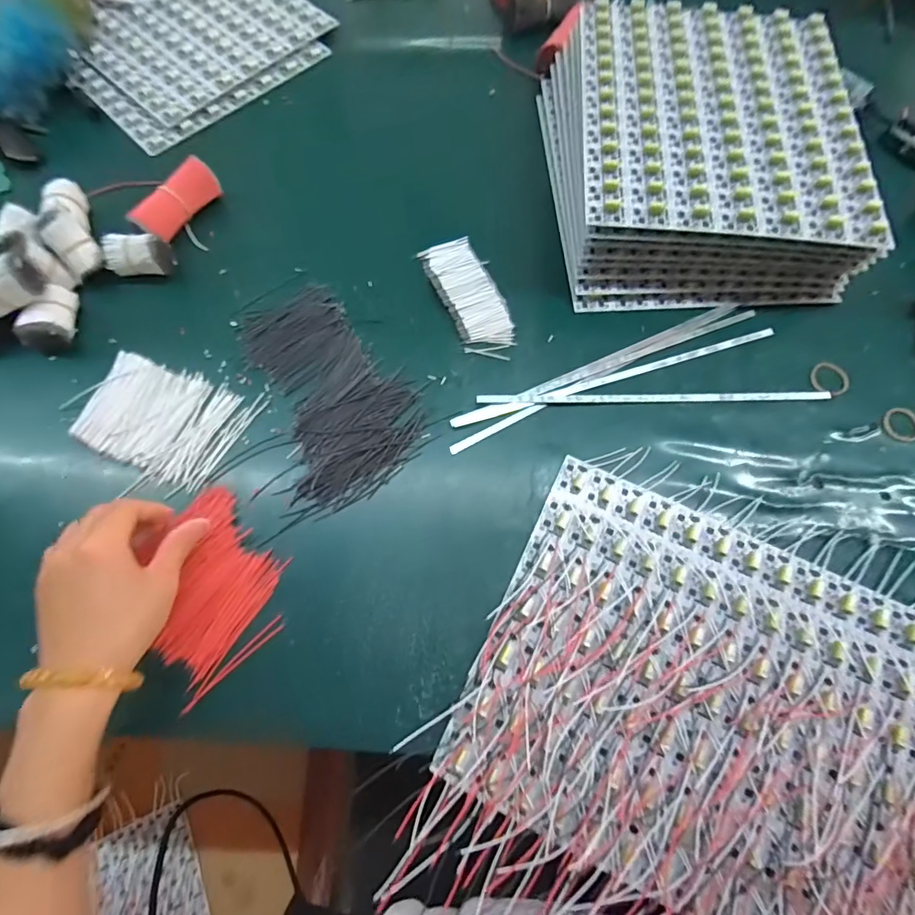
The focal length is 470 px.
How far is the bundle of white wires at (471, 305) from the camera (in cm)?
42.6
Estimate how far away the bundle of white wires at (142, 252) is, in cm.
42.5
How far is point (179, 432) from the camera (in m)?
0.377
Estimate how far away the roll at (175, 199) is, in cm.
44.7
